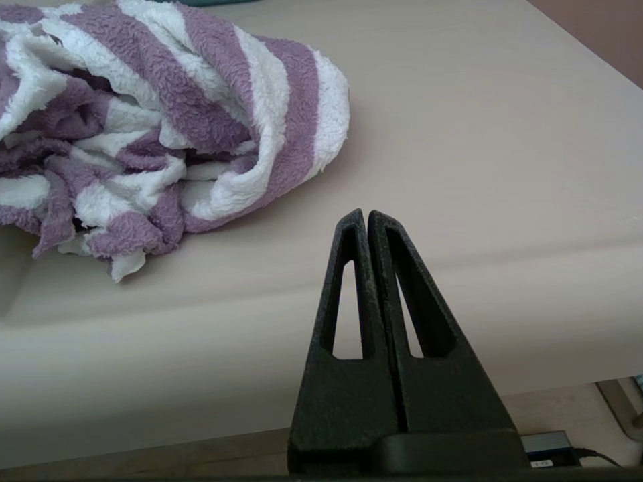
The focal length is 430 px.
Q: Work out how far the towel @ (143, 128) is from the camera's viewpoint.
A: 0.222 metres
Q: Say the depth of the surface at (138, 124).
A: 0.220 metres
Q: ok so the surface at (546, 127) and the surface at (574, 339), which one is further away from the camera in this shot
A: The surface at (546, 127)
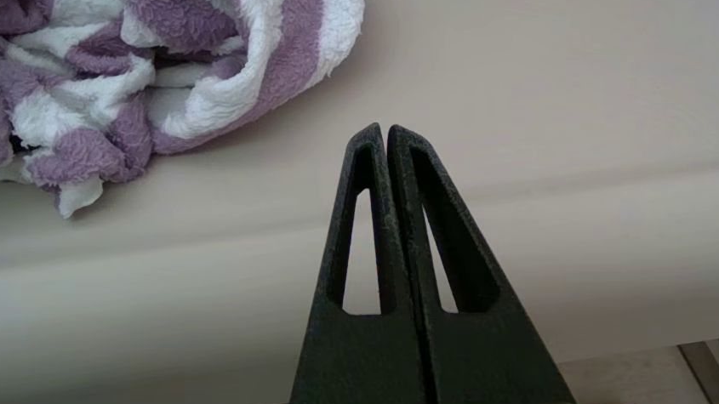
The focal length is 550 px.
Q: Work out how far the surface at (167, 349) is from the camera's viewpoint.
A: 0.187 metres
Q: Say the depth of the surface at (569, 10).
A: 0.269 metres
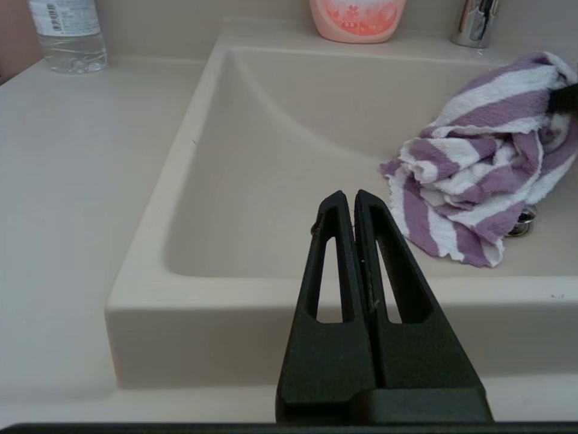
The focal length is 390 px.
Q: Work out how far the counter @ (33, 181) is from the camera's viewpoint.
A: 0.303 metres
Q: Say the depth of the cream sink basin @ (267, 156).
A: 0.377 metres
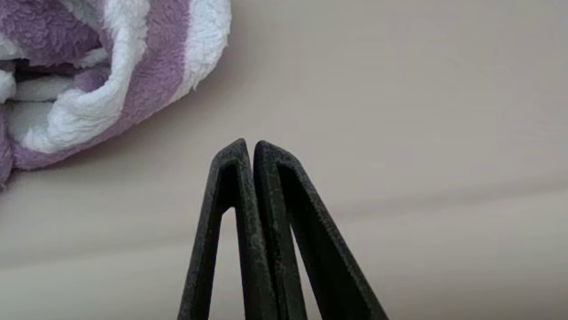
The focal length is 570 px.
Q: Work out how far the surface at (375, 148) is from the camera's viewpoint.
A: 0.231 metres
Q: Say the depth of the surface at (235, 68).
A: 0.263 metres
